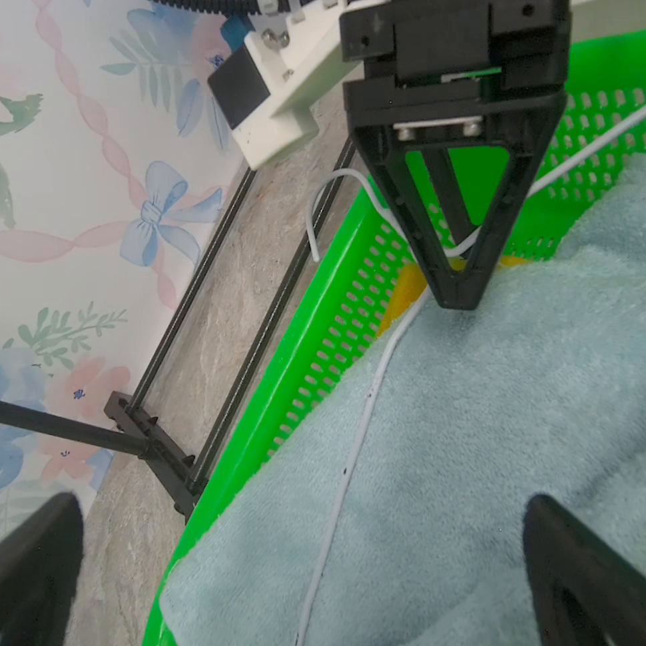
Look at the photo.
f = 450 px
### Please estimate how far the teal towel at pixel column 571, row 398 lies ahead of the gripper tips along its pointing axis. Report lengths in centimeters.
5.7 centimeters.

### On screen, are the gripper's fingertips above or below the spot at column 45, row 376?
Below.

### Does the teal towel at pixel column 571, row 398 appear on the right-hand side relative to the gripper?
Yes.

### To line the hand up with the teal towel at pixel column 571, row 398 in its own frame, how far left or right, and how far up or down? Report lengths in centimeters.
9.1 centimeters right, 2.4 centimeters down.

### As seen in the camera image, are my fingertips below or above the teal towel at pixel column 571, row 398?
Below.

